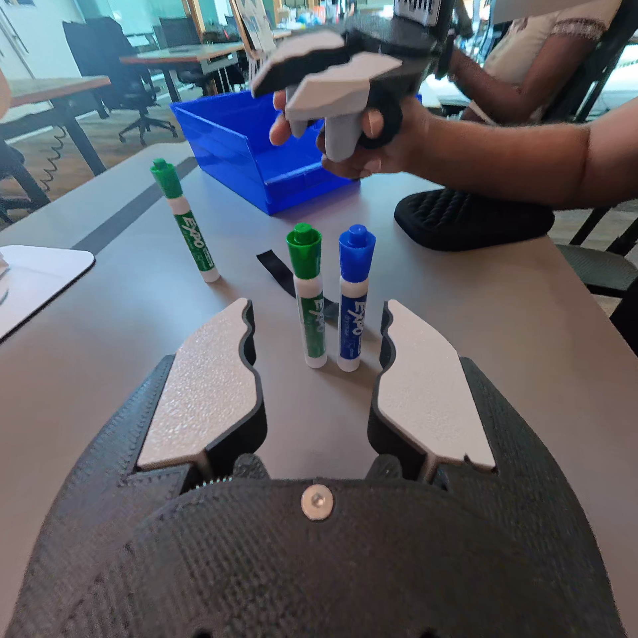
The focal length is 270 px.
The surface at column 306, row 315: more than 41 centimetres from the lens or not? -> no
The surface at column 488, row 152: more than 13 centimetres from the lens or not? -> yes
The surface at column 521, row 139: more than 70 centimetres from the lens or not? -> no
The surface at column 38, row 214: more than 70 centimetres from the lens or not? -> no
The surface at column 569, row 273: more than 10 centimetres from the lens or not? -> yes
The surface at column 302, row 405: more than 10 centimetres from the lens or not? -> yes
